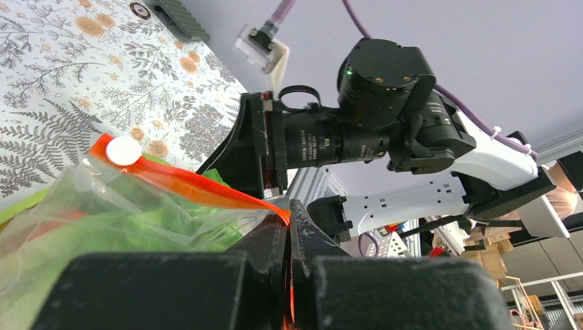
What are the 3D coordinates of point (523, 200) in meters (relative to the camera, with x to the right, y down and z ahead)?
(0.330, 0.046, 0.418)

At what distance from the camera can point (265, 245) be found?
0.09 meters

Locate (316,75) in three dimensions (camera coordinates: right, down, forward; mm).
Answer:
(58, -227, 724)

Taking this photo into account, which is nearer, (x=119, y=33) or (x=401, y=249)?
(x=119, y=33)

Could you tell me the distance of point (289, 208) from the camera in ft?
0.42

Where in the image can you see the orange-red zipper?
(192, 184)

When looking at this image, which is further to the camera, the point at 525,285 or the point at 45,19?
the point at 525,285

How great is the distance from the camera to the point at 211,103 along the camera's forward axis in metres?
0.63

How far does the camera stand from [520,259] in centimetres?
346.6

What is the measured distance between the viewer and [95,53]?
48.1cm

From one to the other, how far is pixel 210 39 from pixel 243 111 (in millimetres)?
607

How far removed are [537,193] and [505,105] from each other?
30.9 cm

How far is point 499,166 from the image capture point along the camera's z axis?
14.62 inches

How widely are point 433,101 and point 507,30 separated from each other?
0.42m

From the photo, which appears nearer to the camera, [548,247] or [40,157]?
[40,157]

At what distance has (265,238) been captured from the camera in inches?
3.62

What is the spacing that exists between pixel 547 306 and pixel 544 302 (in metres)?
0.07

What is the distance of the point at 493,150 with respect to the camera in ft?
1.15
